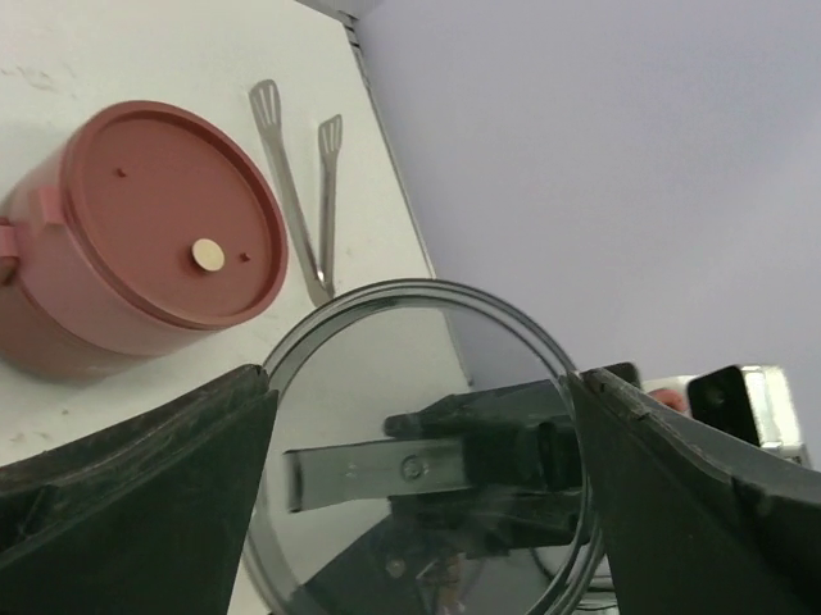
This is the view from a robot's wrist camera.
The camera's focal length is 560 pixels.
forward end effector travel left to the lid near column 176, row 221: 6.8 in
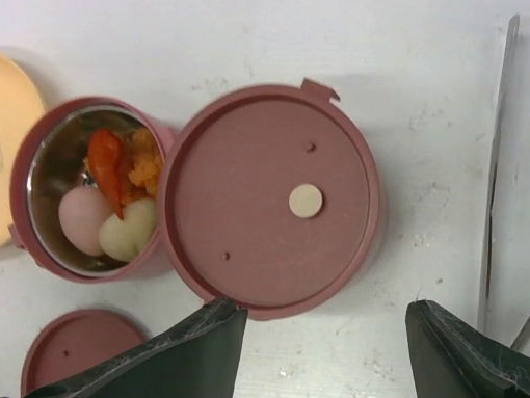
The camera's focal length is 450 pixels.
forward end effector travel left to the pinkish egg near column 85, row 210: 7.1 in
